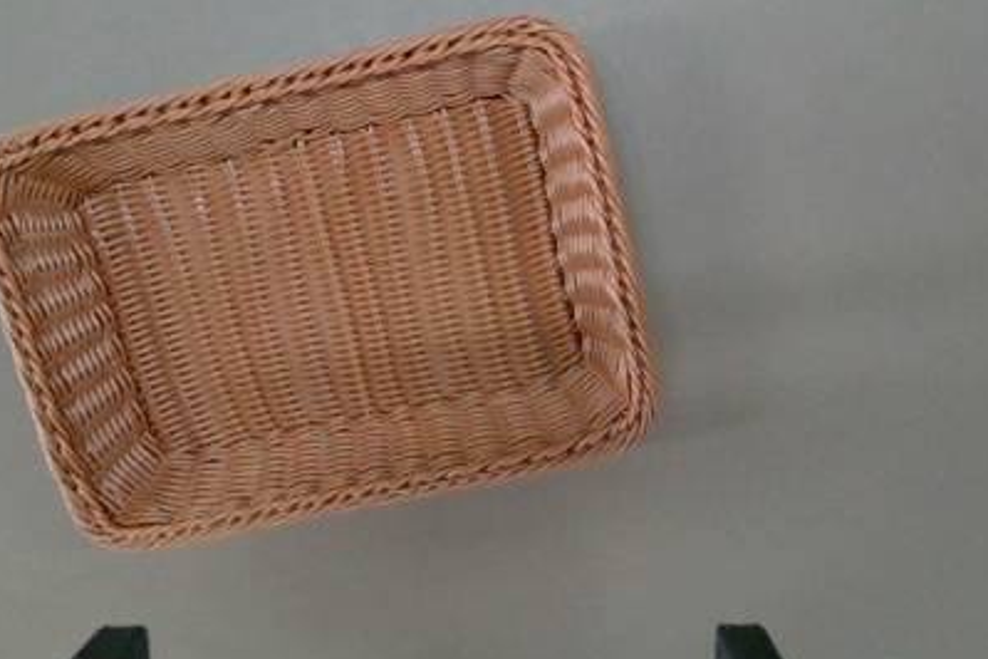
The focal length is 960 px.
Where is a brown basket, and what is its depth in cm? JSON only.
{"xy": [335, 283], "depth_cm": 58.1}
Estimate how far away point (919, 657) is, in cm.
61.9
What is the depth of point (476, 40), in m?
0.501
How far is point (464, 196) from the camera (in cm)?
57.0
